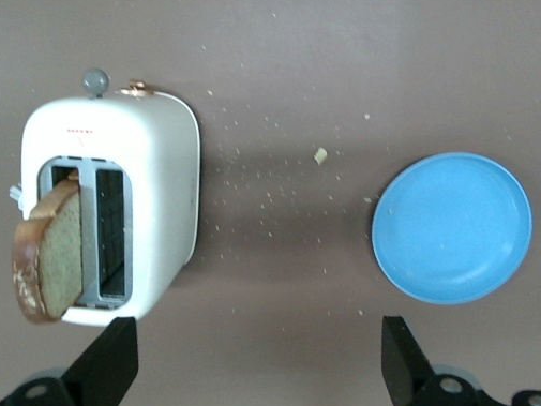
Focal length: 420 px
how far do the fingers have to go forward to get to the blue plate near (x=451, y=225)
About 36.8 cm along the axis.
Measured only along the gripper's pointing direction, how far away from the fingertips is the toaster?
21.0 cm or so.
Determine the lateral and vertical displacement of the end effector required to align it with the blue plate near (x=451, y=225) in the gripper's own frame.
To line the gripper up with the blue plate near (x=451, y=225) in its own frame, it should move 22.1 cm right and 4.4 cm down.
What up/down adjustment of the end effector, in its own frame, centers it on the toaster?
Move 6.8 cm up.
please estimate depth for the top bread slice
The camera is 32.8 cm from the top bread slice.
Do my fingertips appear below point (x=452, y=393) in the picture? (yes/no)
No.
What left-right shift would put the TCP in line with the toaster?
Close to 13.0 cm left.
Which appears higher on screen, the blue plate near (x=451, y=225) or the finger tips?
The blue plate near (x=451, y=225) is higher in the photo.
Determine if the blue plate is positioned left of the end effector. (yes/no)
no
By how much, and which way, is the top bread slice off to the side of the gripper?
Close to 18.2 cm left.
